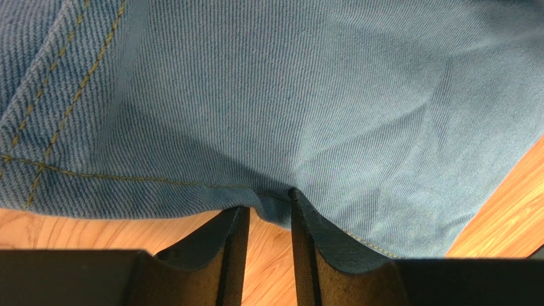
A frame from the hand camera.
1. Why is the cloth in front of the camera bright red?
It isn't red; the cloth is a faded blue.
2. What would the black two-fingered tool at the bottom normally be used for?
Gripping and picking things up.
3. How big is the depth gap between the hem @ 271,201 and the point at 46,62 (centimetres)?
That's about 5.7 centimeters.
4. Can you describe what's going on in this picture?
A piece of blue, denim-like fabric with yellowish-brown stitching lies over a light wood-coloured surface. Dark gripper fingers reach in from the bottom and meet the fabric's lower edge, which is bunched up between them.
